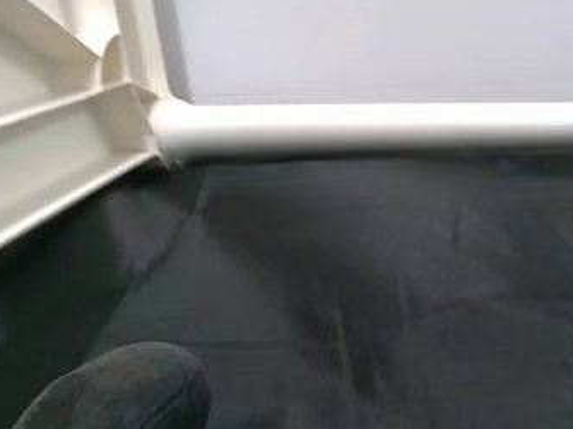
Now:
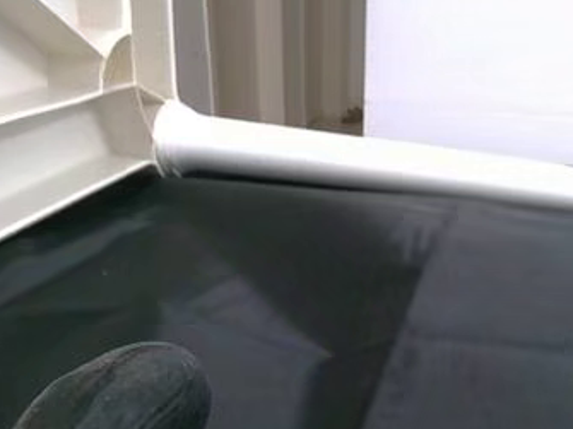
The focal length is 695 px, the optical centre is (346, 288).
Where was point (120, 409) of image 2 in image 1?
on the gripper
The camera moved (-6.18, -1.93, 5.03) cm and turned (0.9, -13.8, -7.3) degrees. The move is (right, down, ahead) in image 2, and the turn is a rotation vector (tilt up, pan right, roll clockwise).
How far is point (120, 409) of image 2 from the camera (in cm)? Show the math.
Match in image 1: it moves with the camera, so can't triangulate
Depth by eye ≈ 7.6 cm
